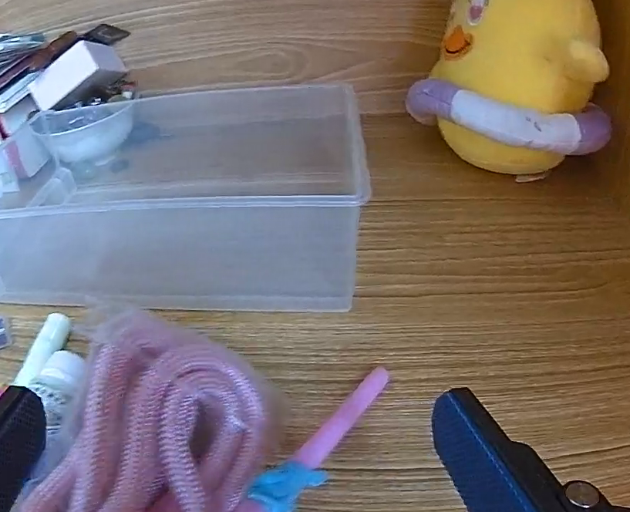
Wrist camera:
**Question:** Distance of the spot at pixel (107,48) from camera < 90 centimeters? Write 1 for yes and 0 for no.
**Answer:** 1

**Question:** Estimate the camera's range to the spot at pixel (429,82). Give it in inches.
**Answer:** Somewhere near 12.8 inches.

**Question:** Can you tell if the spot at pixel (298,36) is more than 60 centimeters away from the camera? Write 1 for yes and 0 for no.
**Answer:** 0

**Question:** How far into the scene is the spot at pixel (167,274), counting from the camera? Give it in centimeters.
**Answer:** That's 24.4 centimeters.

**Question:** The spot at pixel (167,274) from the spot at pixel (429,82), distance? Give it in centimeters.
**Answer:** The distance is about 22.6 centimeters.

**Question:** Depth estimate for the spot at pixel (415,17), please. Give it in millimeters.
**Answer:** It's about 403 millimeters away.

